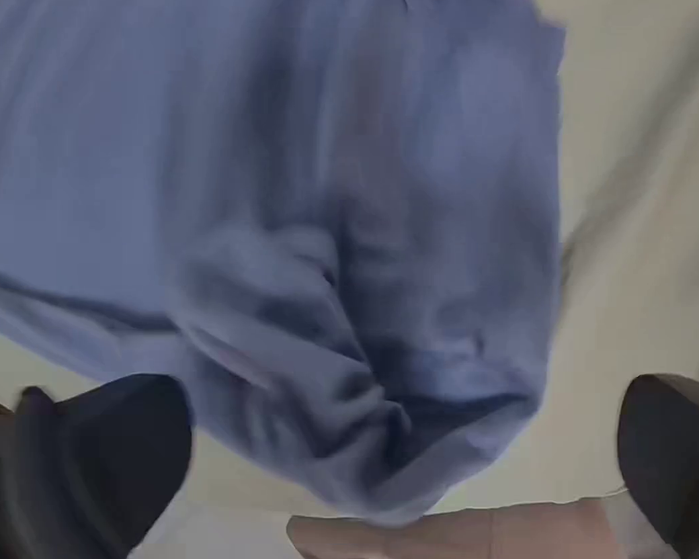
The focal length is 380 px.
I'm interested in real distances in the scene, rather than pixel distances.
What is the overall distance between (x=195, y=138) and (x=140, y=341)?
10.2cm

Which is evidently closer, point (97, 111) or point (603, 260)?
point (603, 260)

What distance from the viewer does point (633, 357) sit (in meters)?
0.130

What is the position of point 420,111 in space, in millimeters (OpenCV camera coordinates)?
(29, -69, 145)

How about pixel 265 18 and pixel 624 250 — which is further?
pixel 265 18

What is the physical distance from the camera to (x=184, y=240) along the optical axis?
168 mm

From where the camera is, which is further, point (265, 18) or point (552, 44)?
point (265, 18)

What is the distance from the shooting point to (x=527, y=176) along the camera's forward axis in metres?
0.136

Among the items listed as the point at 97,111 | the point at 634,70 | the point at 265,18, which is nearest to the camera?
the point at 634,70

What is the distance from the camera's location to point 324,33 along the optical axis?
0.152 meters

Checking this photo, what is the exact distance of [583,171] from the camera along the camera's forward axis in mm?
130

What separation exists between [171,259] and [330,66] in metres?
0.115

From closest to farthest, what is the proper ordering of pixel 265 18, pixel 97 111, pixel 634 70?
pixel 634 70
pixel 265 18
pixel 97 111

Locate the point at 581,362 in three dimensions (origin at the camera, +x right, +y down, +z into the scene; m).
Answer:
(0.091, 0.038, 0.134)

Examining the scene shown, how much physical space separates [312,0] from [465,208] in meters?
0.128

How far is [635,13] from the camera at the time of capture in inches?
4.55

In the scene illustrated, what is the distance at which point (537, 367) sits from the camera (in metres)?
0.136

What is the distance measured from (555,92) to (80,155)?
25.5 centimetres

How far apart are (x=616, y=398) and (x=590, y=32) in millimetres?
166

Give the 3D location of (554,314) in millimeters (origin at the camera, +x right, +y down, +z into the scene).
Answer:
(79, 17, 135)

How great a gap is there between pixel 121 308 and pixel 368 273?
0.130m

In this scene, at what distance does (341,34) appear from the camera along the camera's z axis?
151 mm

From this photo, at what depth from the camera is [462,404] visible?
14.3 centimetres
